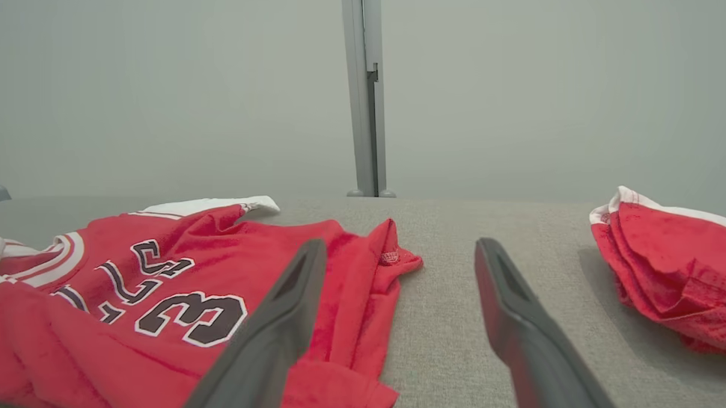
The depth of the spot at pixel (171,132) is 87.1 cm.
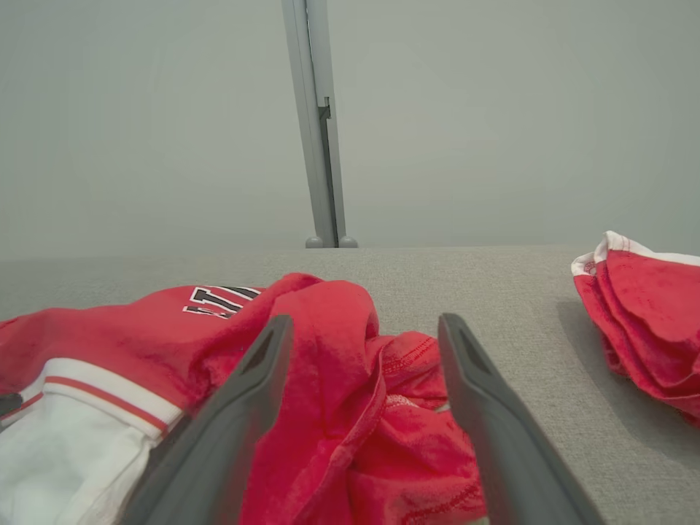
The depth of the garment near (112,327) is 18.3 cm.
